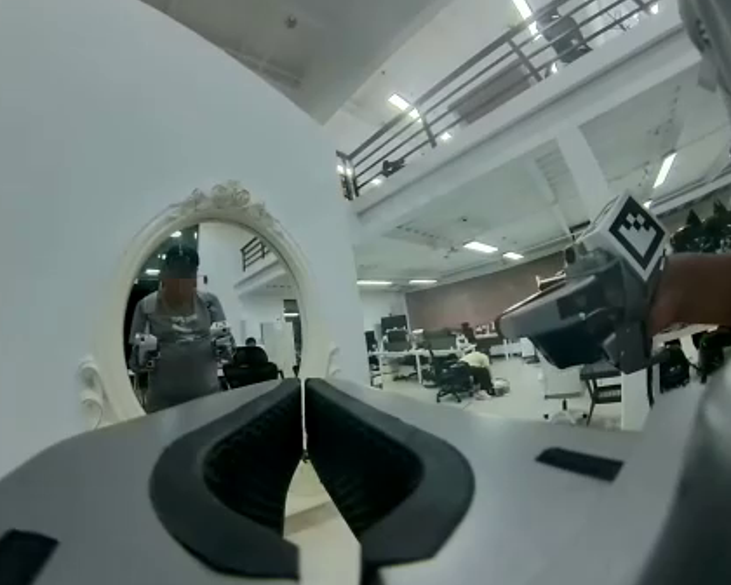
[request] Where along the depth axis is the surface at (301, 249), counting from the camera, in centimeters?
[reply] About 72 centimeters
[request] How far from the camera would you say the surface at (422, 159) is, in centimeters?
[reply] About 274 centimeters
[request] Depth to the surface at (422, 274), please. Report lengths in centimeters.
[reply] About 569 centimeters
[request] Out of the surface at (449, 49) and the surface at (495, 107), which one is the farther away?
[reply] The surface at (449, 49)
[request] Based on this photo, what's the distance between the surface at (422, 274) and the surface at (338, 35), in centimeters?
[reply] About 481 centimeters
[request] Could you estimate how far the surface at (338, 35) is from the camera, in centimeters?
[reply] About 309 centimeters
[request] depth from camera for the surface at (368, 208)
Report lengths in centimeters.
[reply] About 340 centimeters
